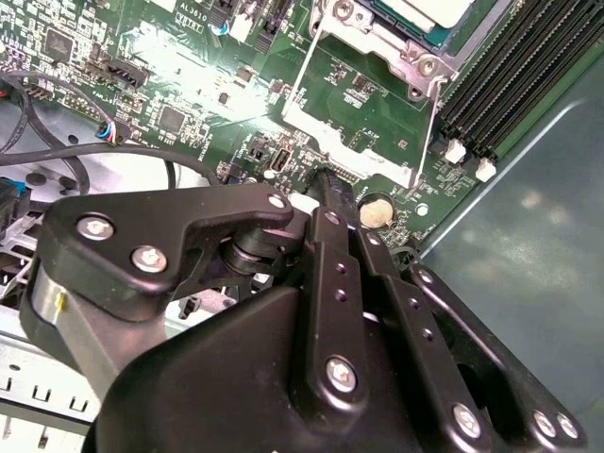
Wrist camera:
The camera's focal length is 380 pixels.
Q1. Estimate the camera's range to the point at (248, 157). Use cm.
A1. 20.6

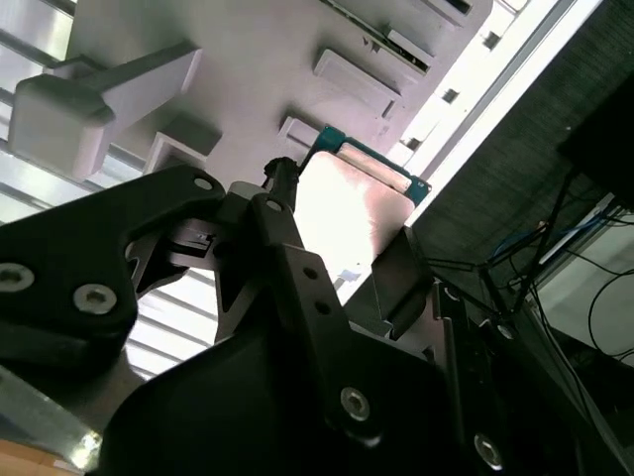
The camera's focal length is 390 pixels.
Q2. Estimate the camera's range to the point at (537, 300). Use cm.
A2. 119.2

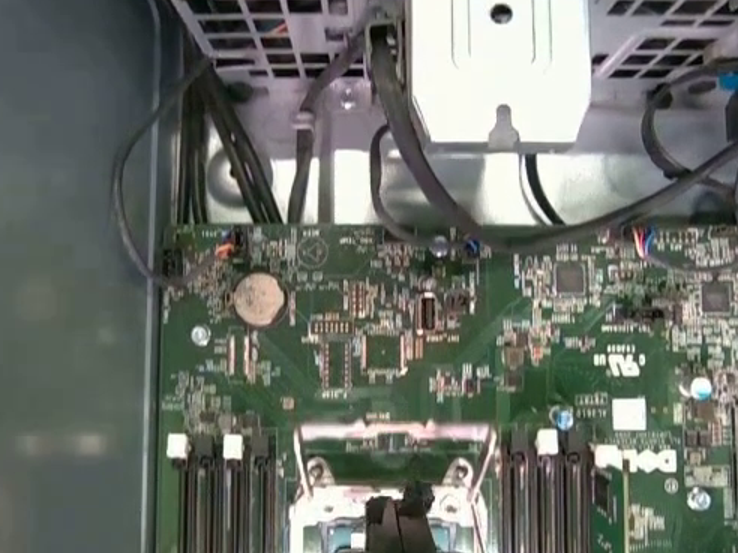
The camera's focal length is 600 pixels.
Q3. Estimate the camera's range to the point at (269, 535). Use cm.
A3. 23.0

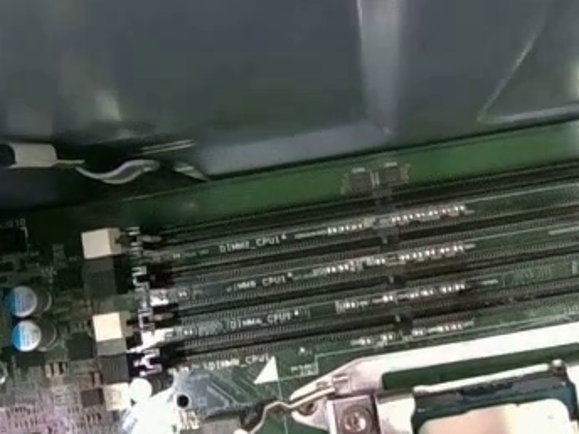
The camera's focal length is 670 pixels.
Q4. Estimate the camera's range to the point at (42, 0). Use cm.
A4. 8.3

